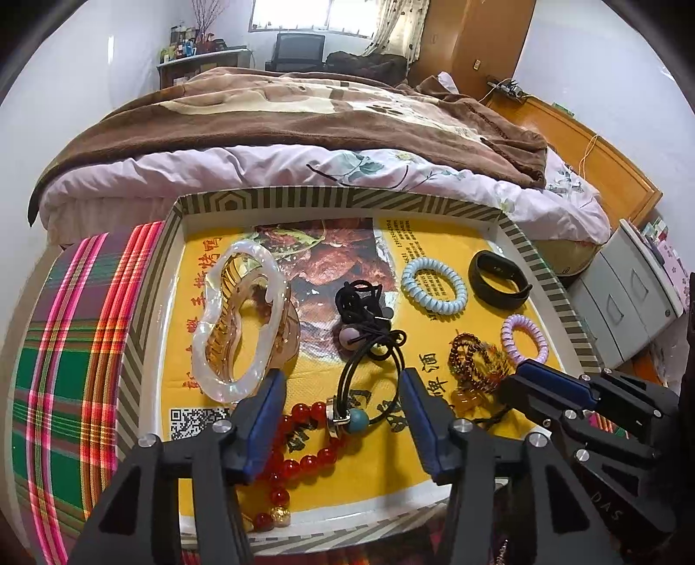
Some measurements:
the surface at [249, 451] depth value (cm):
6.8
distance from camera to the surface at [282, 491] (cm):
10.2
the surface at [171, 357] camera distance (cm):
13.6
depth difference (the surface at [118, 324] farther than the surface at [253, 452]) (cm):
7.1
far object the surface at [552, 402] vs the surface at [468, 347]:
surface at [468, 347]
